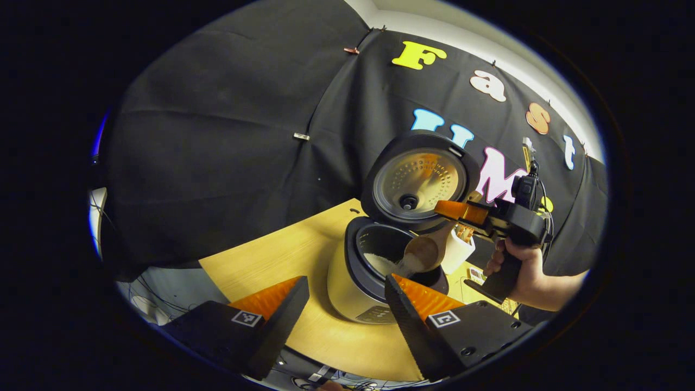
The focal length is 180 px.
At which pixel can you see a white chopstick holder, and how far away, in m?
[459,251], 0.495 m

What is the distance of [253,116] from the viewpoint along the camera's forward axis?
0.56 meters

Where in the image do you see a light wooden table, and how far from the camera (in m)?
(282, 255), 0.378 m

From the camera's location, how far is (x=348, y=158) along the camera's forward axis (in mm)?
924

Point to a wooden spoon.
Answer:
(426, 252)

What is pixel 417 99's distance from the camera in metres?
0.72

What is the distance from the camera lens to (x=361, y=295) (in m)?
0.21

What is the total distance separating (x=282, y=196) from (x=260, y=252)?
0.68m

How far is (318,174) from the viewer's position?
977 millimetres

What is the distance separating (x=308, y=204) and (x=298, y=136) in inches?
17.83

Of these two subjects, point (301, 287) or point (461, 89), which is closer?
point (301, 287)

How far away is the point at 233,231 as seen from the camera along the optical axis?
761mm

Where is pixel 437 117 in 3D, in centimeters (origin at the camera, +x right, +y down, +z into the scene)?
(46.0, -47.4, 70.3)

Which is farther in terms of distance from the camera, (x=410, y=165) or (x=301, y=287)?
(x=410, y=165)

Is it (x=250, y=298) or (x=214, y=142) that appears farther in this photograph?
(x=214, y=142)

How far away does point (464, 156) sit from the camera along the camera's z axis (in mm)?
257

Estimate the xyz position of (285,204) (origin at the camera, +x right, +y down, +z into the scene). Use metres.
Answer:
(-0.375, 0.037, 1.019)

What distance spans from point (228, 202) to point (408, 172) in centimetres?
75.2

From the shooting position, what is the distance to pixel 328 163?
0.93 metres

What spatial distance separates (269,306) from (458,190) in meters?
0.39
